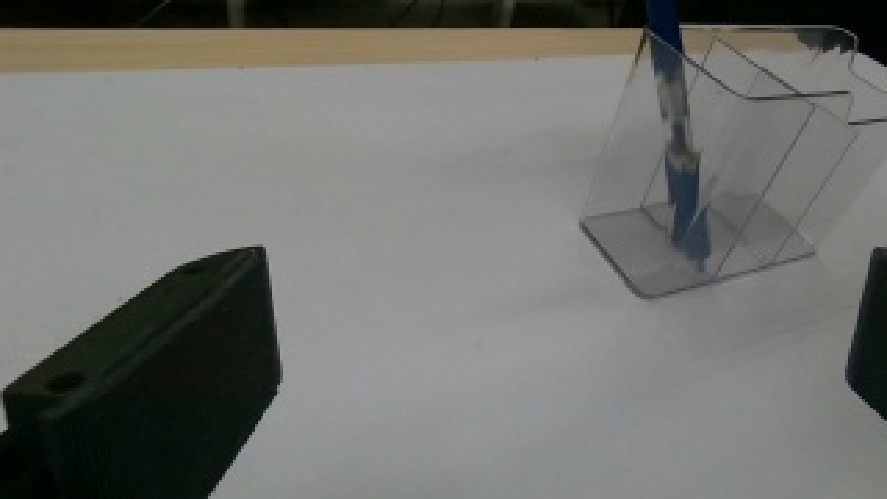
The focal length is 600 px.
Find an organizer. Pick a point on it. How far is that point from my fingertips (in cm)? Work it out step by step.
Where the fingertips would meet: at (575, 303), depth ≈ 11.4 cm
Organizer: at (794, 131), depth ≈ 23.0 cm
Forward = object depth - fingertip depth = 23.0 - 11.4 = 11.6 cm
Right of the fingertips ≈ 9.4 cm
Down from the fingertips ≈ -5.8 cm
Distance = √(forward² + right² + down²) = √(11.6² + 9.4² + (-5.8)²) = 16.0 cm
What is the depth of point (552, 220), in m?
0.301
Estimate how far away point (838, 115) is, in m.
0.236
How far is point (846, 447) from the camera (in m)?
0.233
